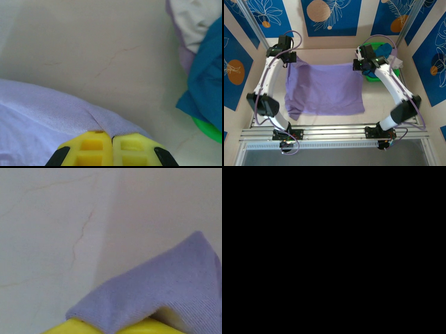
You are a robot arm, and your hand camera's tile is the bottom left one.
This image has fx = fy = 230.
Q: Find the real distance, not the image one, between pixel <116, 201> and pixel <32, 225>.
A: 14.7 cm
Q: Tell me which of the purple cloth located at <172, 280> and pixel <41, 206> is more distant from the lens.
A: Pixel <41, 206>
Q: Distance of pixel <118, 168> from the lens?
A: 38.0 cm
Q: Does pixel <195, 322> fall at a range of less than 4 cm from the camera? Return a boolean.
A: False
